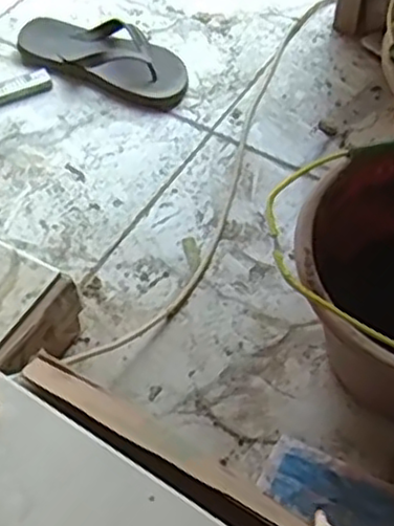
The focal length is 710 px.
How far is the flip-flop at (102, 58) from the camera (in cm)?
102.8
